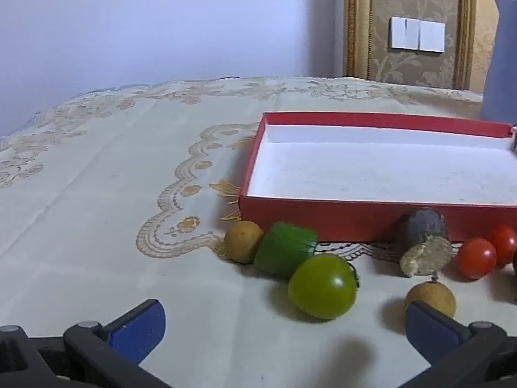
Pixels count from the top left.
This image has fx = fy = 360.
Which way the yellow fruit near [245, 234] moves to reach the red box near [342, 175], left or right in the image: right.
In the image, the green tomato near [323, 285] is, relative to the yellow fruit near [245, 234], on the right.
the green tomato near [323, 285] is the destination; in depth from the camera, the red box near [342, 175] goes closer
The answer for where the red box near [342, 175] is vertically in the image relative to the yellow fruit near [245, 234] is up.
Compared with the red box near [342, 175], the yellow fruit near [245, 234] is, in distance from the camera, closer.
